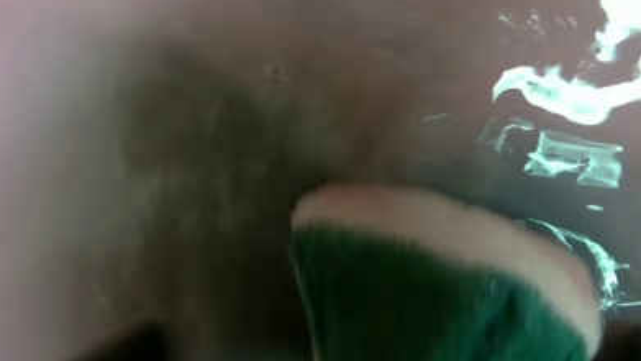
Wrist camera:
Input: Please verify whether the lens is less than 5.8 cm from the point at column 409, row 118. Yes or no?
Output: no
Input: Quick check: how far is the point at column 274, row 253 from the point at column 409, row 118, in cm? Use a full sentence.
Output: The Euclidean distance from the point at column 274, row 253 to the point at column 409, row 118 measures 3.4 cm.
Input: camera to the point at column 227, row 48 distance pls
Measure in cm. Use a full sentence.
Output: The z-distance from the camera to the point at column 227, row 48 is 9.7 cm.
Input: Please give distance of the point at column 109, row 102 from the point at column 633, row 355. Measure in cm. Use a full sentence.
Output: The direct distance between the point at column 109, row 102 and the point at column 633, row 355 works out to 10.1 cm.
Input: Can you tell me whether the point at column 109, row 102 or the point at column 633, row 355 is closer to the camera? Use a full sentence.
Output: In the depth comparison of the point at column 109, row 102 and the point at column 633, row 355, the closer one is the point at column 633, row 355.
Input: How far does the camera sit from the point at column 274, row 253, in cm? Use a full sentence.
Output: From the viewpoint of this photo, the point at column 274, row 253 is 9.9 cm away.
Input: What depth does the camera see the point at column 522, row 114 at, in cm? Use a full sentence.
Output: In this image, the depth of the point at column 522, row 114 is roughly 8.7 cm.
